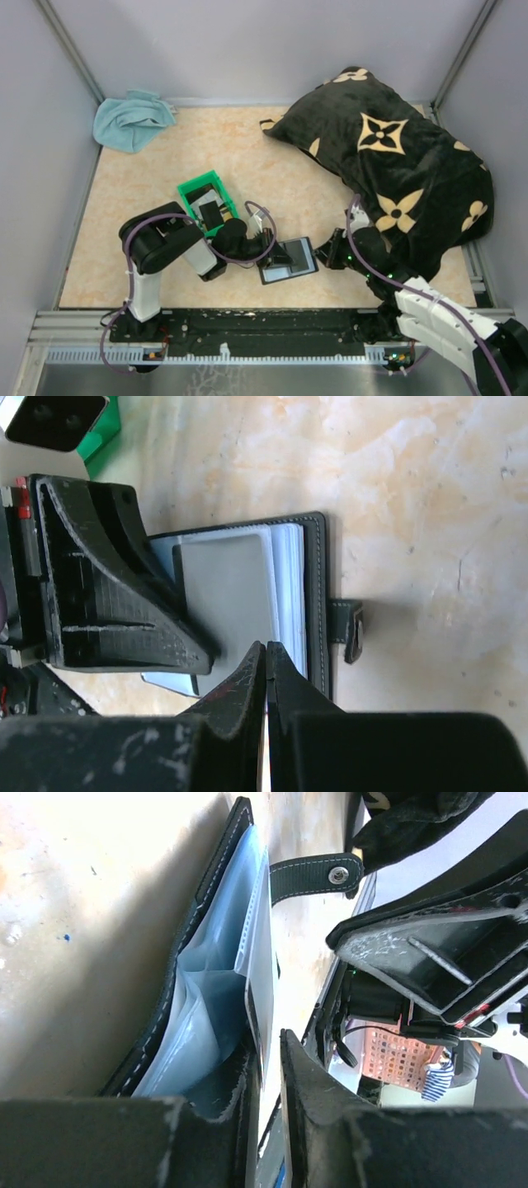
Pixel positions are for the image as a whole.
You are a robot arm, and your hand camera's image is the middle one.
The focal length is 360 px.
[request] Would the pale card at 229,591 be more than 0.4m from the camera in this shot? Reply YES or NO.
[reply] NO
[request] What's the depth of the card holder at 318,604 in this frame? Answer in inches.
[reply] 6.5in
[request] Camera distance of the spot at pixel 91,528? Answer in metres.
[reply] 0.183m
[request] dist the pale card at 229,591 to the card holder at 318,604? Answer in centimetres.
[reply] 5.2cm
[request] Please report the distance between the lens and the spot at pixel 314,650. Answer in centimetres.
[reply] 16.8cm
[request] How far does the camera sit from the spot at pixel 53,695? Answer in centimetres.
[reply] 37.9cm
